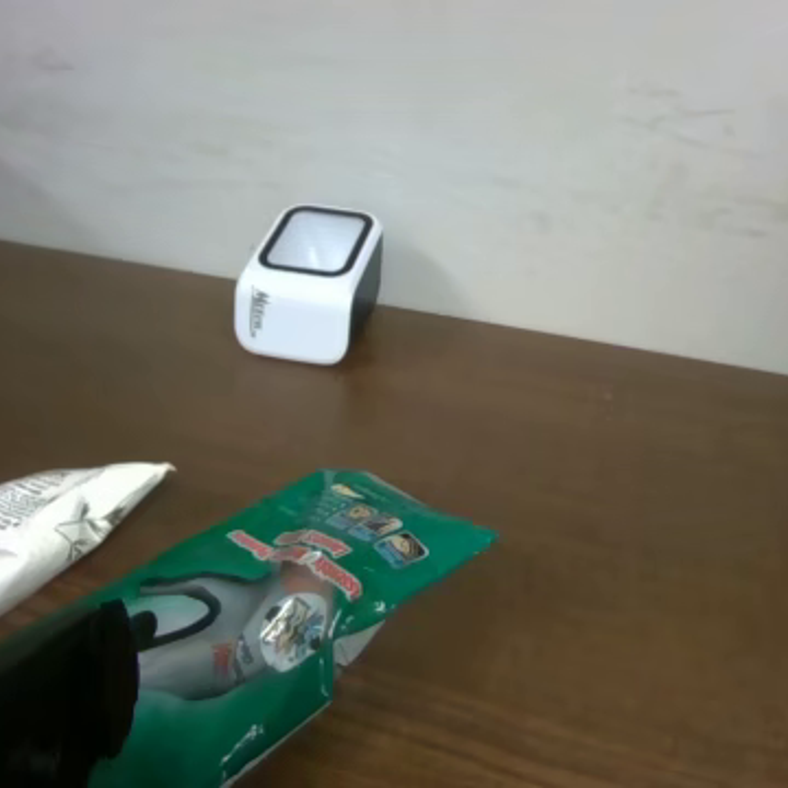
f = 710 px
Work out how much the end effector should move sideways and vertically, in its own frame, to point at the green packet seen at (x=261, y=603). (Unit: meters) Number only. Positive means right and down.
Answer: [-0.086, 0.131]
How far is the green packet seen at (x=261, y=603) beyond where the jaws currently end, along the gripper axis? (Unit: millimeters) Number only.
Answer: 159
